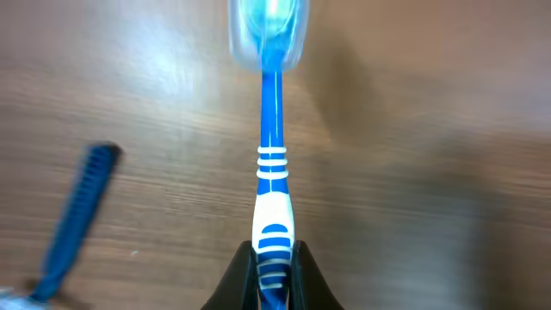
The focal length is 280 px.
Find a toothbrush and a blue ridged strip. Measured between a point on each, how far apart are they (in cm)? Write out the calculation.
Toothbrush: pixel (271, 164), depth ~ 8.5 cm
Blue ridged strip: pixel (79, 207), depth ~ 16.5 cm
Difference across the image ~ 11.9 cm
Depth difference = 16.5 - 8.5 = 8.0 cm
Total distance = sqrt(difference across the image**2 + depth difference**2) = sqrt(11.9**2 + 8.0**2) = 14.3 cm
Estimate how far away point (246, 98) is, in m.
0.155
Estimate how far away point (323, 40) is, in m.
0.150
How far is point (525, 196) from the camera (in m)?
0.164
